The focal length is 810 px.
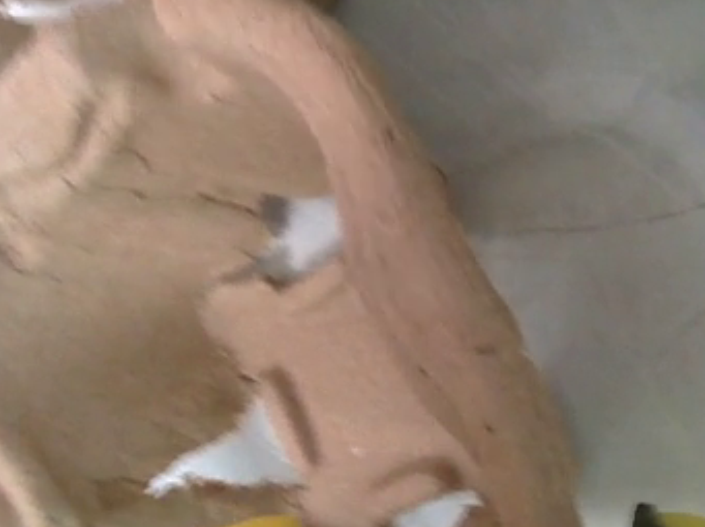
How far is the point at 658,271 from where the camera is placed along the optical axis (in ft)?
0.357

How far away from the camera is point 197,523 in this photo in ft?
0.451

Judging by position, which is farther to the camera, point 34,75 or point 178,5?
point 34,75

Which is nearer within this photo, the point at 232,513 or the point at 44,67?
the point at 44,67

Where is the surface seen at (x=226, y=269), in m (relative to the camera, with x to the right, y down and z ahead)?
(-0.020, 0.001, 0.138)

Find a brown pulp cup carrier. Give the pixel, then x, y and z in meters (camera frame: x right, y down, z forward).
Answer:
(201, 251), at (-0.024, -0.002, 0.135)

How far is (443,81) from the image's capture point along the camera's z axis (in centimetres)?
13.1

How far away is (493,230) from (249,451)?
67 mm

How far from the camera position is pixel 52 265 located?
5.21 inches

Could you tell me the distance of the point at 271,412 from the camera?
0.140m

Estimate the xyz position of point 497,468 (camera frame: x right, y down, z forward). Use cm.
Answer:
(1.2, 1.7, 6.6)

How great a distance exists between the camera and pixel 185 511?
5.44 inches

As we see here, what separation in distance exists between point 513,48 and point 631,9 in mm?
19

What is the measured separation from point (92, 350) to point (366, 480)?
48mm

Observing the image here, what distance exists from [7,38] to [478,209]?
9.4 cm

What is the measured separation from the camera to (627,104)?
0.112 m

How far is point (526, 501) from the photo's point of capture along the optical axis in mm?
64

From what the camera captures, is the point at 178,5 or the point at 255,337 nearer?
the point at 178,5
